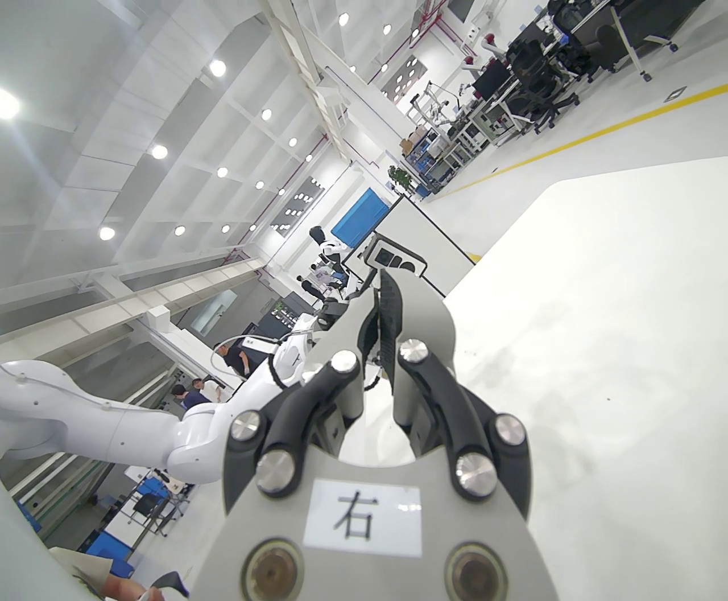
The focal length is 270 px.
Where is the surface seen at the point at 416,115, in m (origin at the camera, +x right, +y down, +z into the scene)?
(0.954, -3.716, 5.888)

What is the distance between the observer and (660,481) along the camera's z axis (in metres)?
0.148

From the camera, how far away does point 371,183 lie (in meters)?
6.018

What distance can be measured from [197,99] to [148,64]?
2.754 feet

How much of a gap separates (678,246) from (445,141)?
19.868 ft

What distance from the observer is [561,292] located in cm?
33.1

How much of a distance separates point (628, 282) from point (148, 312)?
518.7cm

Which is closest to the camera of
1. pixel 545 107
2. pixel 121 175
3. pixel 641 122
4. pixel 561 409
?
pixel 561 409

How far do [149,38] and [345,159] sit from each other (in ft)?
13.254

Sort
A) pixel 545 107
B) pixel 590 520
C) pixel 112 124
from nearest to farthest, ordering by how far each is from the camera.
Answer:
pixel 590 520
pixel 112 124
pixel 545 107

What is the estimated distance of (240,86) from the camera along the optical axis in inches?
144.10

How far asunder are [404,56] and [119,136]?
18.219 feet

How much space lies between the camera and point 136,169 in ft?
10.602

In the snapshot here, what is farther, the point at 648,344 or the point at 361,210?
the point at 361,210

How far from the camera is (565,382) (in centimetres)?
25.0

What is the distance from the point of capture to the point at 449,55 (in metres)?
5.506

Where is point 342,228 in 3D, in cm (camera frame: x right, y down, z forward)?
(-24.4, -47.5, 225.2)

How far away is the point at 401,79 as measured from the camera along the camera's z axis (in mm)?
5765

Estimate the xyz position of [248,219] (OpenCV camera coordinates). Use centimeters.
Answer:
(-279.8, -151.0, 608.1)

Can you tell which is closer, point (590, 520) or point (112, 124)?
point (590, 520)

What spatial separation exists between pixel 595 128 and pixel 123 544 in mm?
7529

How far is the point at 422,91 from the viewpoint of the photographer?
5765 millimetres

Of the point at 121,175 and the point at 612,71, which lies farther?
the point at 121,175
